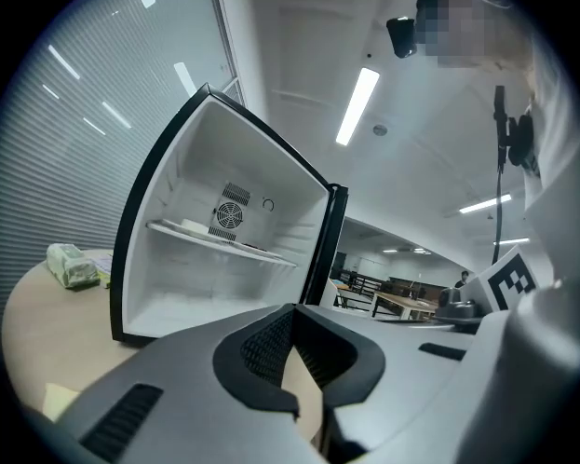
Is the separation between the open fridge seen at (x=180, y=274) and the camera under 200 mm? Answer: No
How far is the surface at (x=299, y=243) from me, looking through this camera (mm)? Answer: 424
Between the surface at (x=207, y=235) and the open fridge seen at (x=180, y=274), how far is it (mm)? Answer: 215
